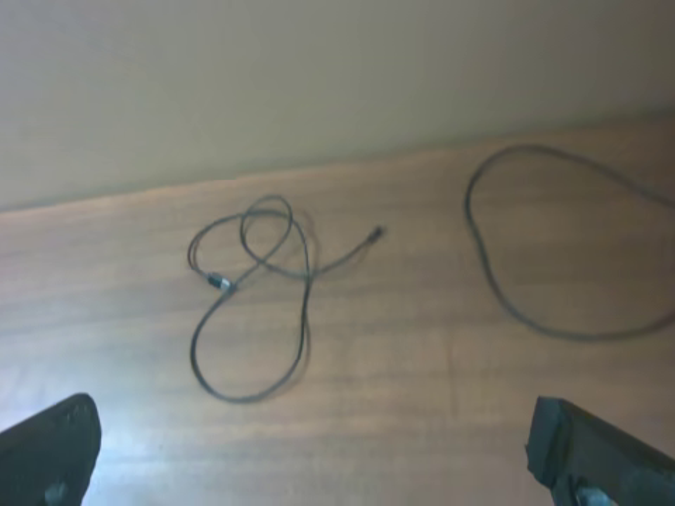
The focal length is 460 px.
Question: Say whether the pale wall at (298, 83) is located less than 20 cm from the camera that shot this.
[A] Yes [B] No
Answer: [B] No

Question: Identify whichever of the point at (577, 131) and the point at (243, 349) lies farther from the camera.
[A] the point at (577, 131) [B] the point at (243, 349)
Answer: [A] the point at (577, 131)

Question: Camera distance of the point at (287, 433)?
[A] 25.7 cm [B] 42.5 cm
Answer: [B] 42.5 cm

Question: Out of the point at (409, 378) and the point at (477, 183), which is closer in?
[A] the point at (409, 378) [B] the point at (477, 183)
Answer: [A] the point at (409, 378)

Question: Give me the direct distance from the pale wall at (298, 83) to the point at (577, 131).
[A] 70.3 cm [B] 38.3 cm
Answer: [B] 38.3 cm

